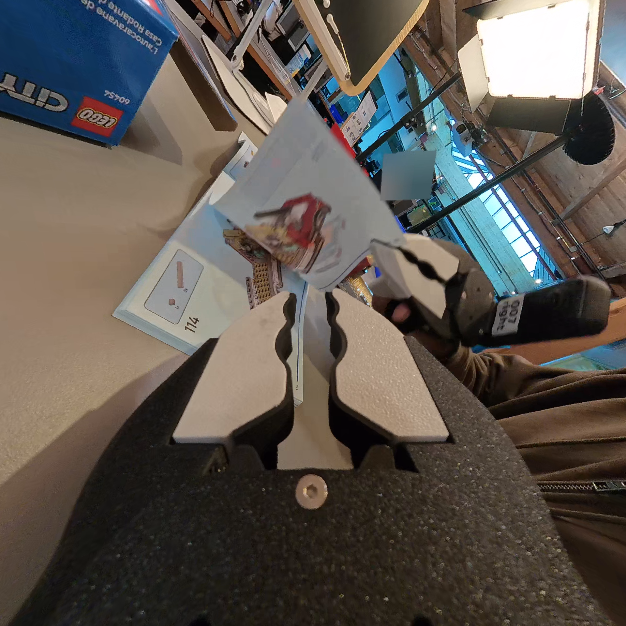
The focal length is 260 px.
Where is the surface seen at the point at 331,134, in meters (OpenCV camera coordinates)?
(0.011, -0.109, 0.160)

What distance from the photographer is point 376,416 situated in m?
0.068

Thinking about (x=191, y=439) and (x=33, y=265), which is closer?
(x=191, y=439)

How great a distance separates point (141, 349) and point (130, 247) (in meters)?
0.060

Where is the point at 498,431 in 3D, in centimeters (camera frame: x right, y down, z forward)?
(4.5, 2.9, 6.4)

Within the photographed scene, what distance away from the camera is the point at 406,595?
0.038 m

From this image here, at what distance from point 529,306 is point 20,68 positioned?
345 millimetres

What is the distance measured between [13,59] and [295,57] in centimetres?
264.6

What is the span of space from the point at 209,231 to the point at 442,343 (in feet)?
0.834

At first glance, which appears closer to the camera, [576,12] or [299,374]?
[299,374]

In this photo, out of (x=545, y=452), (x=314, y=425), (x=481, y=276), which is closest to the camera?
(x=314, y=425)

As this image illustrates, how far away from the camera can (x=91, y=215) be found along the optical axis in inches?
5.34

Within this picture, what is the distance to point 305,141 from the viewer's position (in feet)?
0.526

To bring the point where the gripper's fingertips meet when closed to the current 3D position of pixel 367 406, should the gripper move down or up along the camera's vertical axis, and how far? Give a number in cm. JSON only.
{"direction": "down", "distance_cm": 3.5}

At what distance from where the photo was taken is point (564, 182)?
4648 millimetres

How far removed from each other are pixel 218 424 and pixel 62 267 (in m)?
0.109

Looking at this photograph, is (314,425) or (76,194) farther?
(314,425)

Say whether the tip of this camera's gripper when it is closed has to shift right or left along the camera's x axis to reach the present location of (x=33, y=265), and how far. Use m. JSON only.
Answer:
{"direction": "left", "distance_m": 0.112}

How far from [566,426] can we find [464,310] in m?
0.193

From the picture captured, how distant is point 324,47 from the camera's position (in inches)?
18.53

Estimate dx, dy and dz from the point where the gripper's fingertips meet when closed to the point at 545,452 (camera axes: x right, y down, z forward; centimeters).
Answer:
(25.0, 15.9, 13.7)

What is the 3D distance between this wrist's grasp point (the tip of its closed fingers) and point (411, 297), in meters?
0.116

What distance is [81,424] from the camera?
0.316 feet

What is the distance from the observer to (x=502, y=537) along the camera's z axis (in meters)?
0.044

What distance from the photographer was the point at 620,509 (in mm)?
201

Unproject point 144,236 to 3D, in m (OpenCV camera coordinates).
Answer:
(-0.100, -0.046, 0.156)

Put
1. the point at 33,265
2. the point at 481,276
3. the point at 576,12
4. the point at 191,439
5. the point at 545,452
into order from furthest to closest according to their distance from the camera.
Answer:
the point at 576,12 > the point at 545,452 > the point at 481,276 > the point at 33,265 > the point at 191,439
